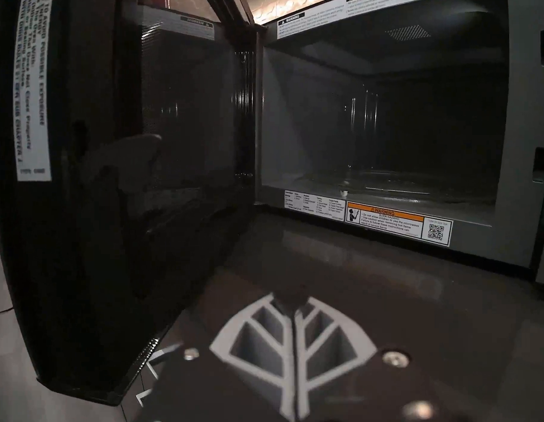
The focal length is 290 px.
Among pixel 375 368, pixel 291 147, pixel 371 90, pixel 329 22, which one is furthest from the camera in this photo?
pixel 371 90

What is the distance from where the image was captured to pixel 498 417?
0.352ft

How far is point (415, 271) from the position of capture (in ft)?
0.874

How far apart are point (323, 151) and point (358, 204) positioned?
0.270 meters

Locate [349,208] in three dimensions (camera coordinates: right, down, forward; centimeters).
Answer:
(10.0, -0.4, 37.2)

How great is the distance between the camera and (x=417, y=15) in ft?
0.973

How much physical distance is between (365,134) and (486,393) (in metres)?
0.632

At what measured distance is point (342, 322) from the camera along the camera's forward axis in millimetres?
88

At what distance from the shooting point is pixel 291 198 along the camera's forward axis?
1.479 ft

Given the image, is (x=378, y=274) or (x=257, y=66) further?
(x=257, y=66)

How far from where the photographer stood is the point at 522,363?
0.443ft

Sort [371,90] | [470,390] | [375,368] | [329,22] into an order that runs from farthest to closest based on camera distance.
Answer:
[371,90], [329,22], [470,390], [375,368]

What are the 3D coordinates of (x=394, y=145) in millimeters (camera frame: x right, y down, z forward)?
(279, -151, 643)

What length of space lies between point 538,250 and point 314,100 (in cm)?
45.4

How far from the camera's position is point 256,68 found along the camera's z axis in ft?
1.515

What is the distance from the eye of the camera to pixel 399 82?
60.8 cm

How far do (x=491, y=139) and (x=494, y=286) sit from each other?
39.6 centimetres

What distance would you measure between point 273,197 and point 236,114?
0.143 m

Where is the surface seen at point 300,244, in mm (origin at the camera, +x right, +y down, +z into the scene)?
(33, 39, 343)

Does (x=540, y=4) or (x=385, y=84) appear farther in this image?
(x=385, y=84)

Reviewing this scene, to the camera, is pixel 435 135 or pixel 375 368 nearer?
pixel 375 368

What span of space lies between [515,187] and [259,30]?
41.9 cm

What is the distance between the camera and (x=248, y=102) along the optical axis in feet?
1.538
